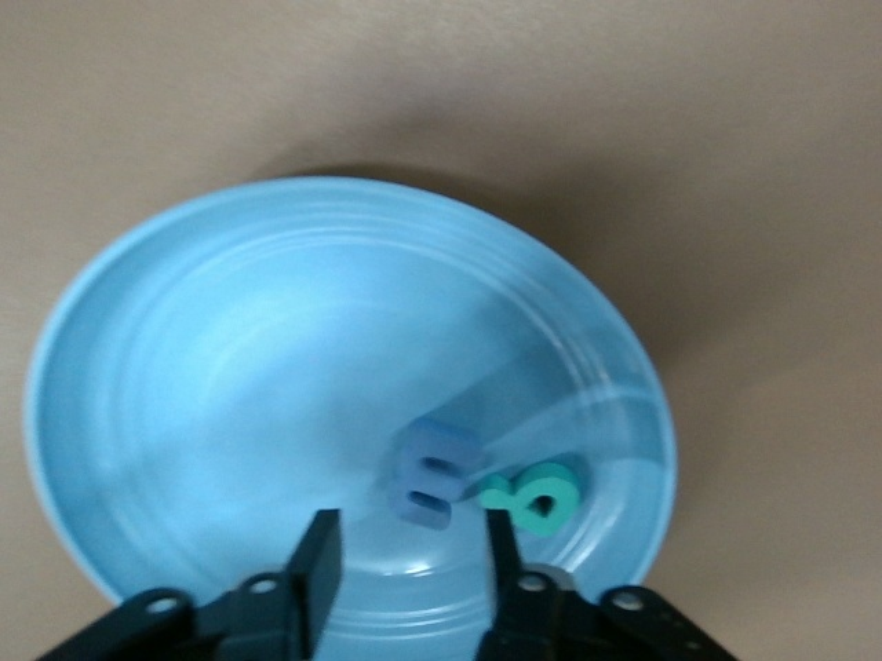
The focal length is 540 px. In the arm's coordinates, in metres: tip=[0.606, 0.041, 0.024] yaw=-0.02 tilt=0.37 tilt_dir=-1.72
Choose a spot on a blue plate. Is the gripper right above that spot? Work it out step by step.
Blue plate: pixel (234, 368)
Where the gripper would land: (416, 504)
Error right in the picture ~ -0.056 m
Error up in the picture ~ 0.047 m
Picture right, in the arm's axes = (cos(yaw), sin(yaw)) = (cos(-0.02), sin(-0.02)) = (1.000, -0.020)
Picture up, in the arm's axes = (-sin(yaw), cos(yaw)) = (0.020, 1.000)
Move = error right * picture right + error up * picture up = -0.056 * (1.000, -0.020) + 0.047 * (0.020, 1.000) = (-0.055, 0.048) m
Target = tip + move = (0.606, 0.041) + (-0.055, 0.048) = (0.551, 0.089) m
Length of the move = sqrt((-0.055)**2 + 0.048**2) = 0.073 m
Lined up (within 0.02 m)? 0.073 >= 0.02, so no
